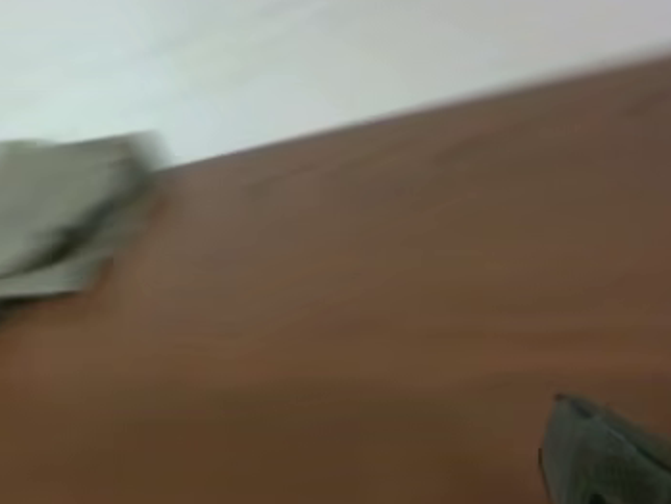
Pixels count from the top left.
Query: Along the viewing direction, how far away is pixel 212,439?
(A) 0.588 m
(B) 0.128 m
(C) 0.213 m
(D) 0.354 m
Result: D
Query: What's the length of the vector from pixel 546,151 to pixel 268,91?
(A) 0.648 m
(B) 0.305 m
Result: B
Query: Distance of pixel 546,151 from the lens?
(A) 0.459 m
(B) 0.712 m
Result: A
Query: How far does the camera sit from pixel 202,41?
(A) 0.630 m
(B) 0.397 m
Result: A
